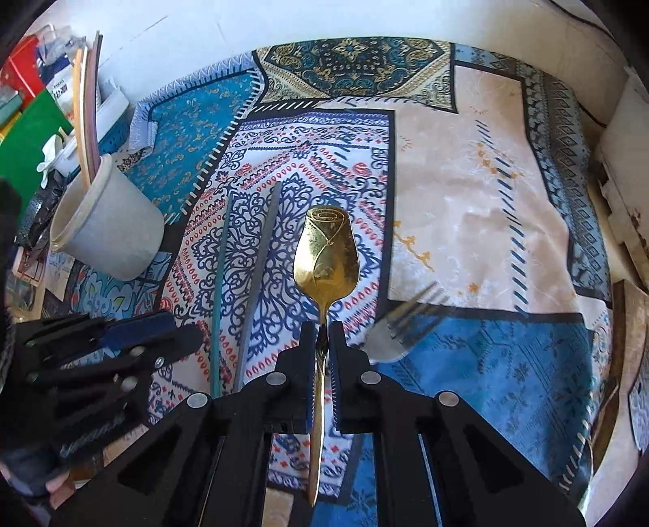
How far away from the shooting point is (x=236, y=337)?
157 mm

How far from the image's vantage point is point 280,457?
0.12 meters

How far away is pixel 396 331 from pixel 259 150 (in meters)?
0.20

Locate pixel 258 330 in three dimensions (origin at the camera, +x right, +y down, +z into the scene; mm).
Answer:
(-38, 41, 157)

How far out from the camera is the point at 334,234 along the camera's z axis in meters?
0.13

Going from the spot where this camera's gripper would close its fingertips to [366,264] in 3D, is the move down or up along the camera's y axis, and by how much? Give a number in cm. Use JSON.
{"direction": "up", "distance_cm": 3.9}

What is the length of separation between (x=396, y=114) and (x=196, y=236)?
0.735ft

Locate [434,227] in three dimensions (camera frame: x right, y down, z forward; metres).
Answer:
(0.082, -0.028, 0.160)

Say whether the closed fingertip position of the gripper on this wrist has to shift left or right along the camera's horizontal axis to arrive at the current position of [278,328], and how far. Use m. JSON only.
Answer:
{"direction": "left", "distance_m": 0.026}

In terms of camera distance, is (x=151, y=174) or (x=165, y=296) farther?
(x=151, y=174)

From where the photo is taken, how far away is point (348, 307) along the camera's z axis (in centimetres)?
15.3

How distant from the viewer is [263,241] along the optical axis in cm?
17.8

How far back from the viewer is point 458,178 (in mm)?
172

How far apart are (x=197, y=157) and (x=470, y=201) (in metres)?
0.28

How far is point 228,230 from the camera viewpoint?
0.625 feet

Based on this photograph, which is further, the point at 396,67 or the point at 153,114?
the point at 153,114

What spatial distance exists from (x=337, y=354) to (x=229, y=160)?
8.47 inches

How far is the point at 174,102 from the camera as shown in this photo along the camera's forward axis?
0.30 metres

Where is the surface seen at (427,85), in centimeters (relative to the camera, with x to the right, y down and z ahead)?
(13.1, -21.6, 21.7)

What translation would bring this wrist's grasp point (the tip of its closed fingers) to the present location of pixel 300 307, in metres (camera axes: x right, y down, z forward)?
(-0.012, -0.011, 0.029)

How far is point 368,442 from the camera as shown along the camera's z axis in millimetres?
120

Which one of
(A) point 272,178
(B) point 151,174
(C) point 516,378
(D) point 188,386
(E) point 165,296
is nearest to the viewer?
(C) point 516,378

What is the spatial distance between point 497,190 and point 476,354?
13.4cm

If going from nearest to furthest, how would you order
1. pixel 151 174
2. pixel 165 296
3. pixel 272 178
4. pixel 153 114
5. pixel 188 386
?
pixel 188 386 < pixel 165 296 < pixel 272 178 < pixel 151 174 < pixel 153 114

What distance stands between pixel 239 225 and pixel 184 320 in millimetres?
86

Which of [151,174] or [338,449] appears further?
[151,174]

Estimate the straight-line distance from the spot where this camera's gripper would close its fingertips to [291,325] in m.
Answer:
0.03
